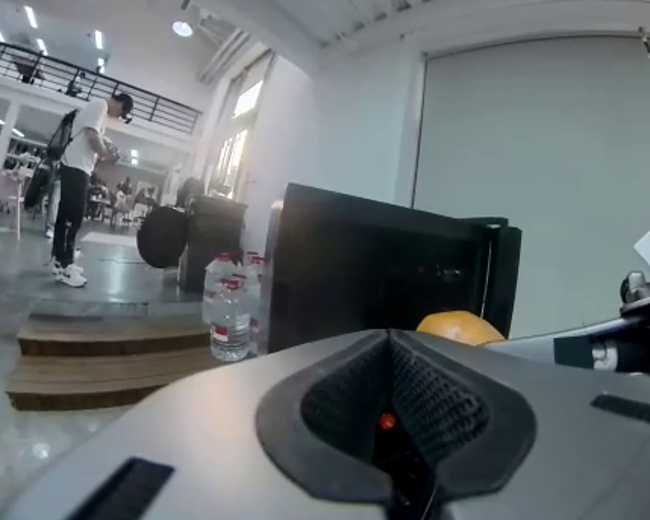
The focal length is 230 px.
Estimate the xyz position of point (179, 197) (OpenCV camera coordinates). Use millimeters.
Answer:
(-3384, -1282, 4995)

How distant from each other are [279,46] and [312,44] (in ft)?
1.273

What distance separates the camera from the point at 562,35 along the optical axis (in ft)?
1.835

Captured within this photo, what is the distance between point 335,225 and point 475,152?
1507 millimetres

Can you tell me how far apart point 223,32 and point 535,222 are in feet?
22.502

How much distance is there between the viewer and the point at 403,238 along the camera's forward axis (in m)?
0.329

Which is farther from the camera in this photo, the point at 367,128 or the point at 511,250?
the point at 367,128

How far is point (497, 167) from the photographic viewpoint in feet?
3.665

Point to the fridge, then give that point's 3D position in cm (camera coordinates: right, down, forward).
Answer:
(358, 267), at (4.5, 1.1, 31.5)

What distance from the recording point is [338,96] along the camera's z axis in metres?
1.851

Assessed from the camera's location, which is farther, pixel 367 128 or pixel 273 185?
pixel 273 185

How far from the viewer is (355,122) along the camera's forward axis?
1.694m

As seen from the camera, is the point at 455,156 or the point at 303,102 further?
the point at 303,102

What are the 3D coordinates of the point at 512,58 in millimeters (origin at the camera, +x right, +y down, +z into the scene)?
(1290, -1463, 894)

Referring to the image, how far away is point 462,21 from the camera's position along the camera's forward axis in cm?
95.4

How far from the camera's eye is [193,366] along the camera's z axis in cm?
143.8

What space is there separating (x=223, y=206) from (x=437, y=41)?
245.6 centimetres

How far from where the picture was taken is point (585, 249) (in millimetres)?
776

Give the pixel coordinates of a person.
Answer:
(78, 191)
